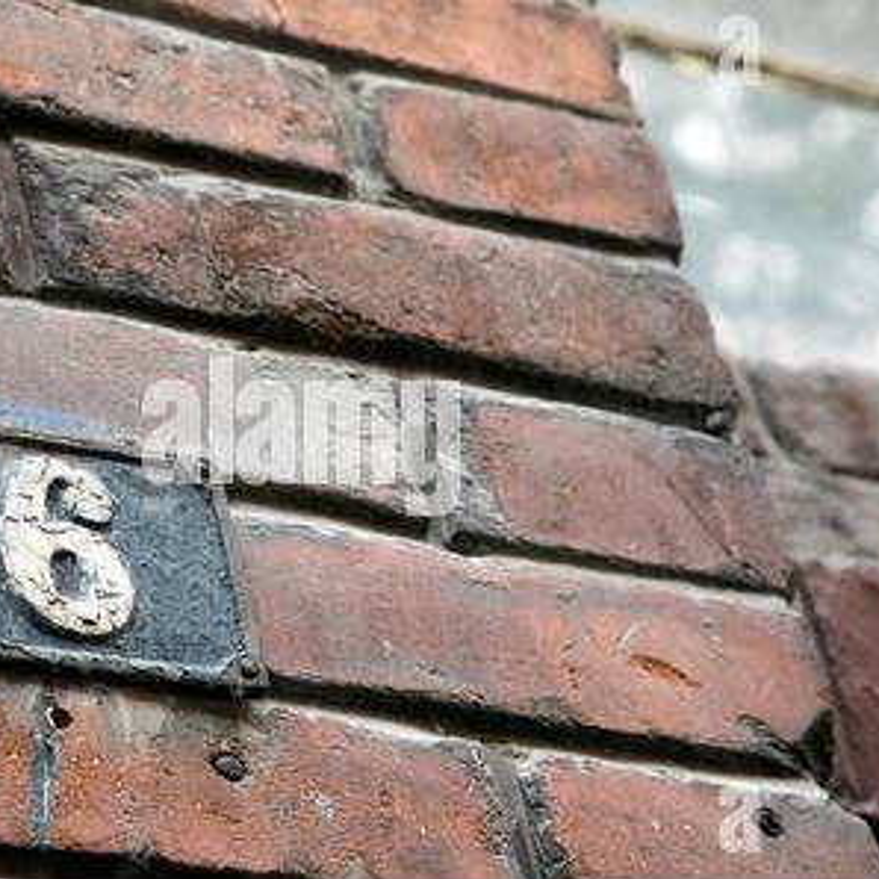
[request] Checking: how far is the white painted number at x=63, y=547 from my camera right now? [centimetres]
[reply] approximately 77.1 cm
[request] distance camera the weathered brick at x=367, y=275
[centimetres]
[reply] approximately 86.9 cm
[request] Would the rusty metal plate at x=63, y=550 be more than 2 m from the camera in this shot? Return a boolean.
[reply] false
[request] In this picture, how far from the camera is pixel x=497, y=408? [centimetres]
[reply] approximately 86.7 cm
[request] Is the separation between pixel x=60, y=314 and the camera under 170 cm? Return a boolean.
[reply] true
